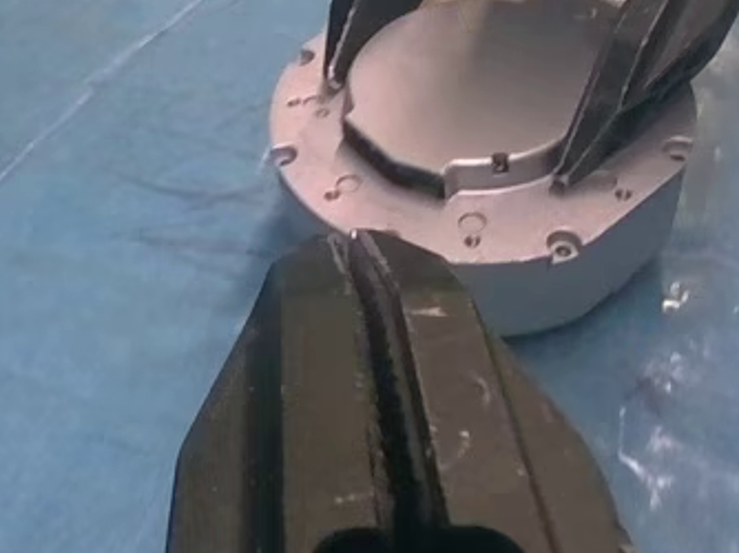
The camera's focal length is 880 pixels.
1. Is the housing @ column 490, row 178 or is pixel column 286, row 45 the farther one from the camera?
Pixel column 286, row 45, by depth.
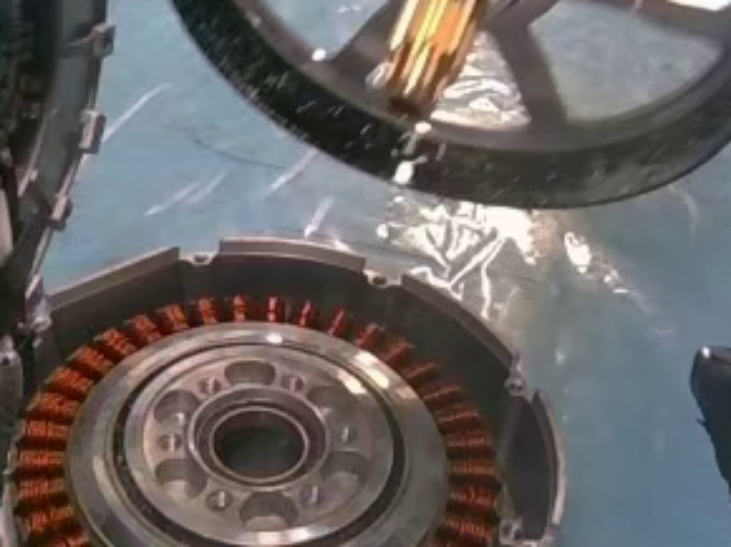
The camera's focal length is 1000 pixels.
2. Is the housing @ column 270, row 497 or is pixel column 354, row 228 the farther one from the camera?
Pixel column 354, row 228, by depth.
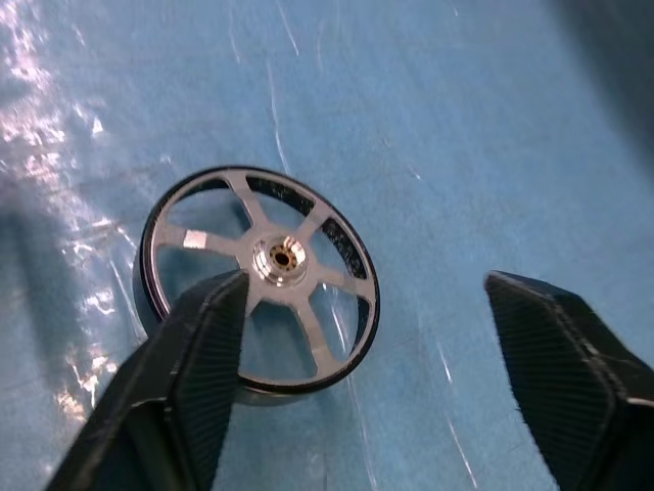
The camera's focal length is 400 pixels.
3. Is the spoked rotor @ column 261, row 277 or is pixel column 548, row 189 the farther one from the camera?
Pixel column 548, row 189, by depth.
